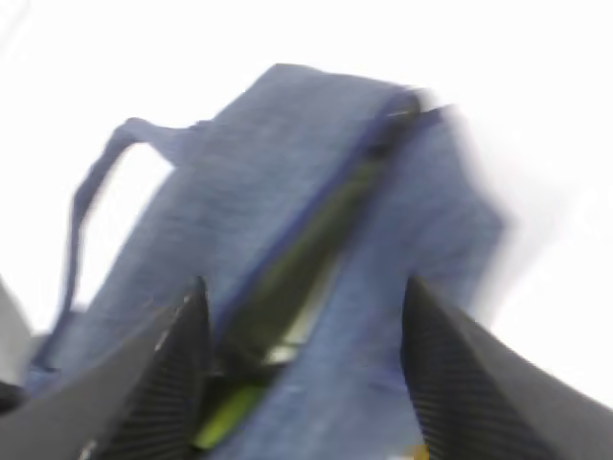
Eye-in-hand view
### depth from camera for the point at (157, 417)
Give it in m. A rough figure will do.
0.08 m.

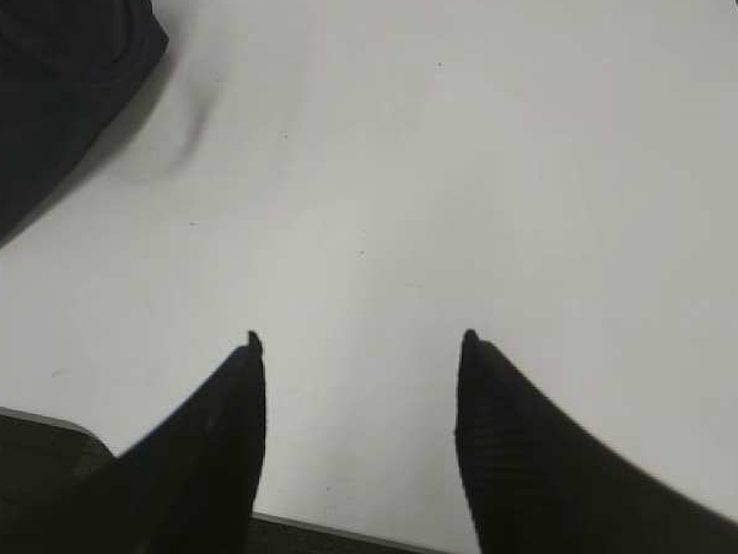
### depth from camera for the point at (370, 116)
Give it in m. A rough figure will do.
0.48 m.

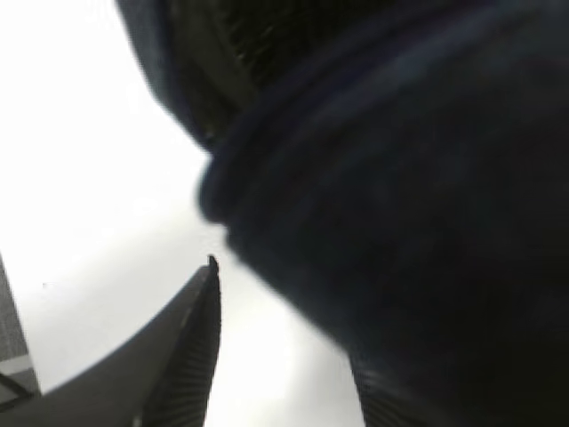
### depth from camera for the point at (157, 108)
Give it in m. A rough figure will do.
0.25 m.

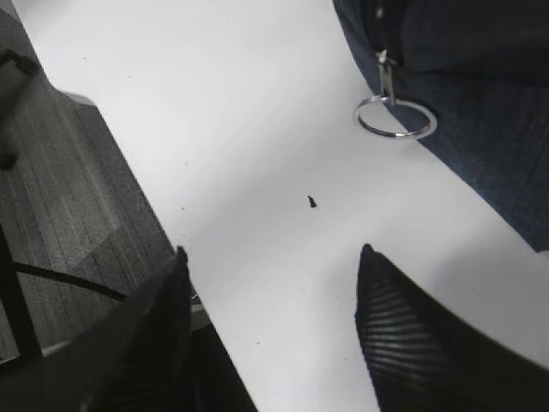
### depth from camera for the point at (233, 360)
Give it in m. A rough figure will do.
0.21 m.

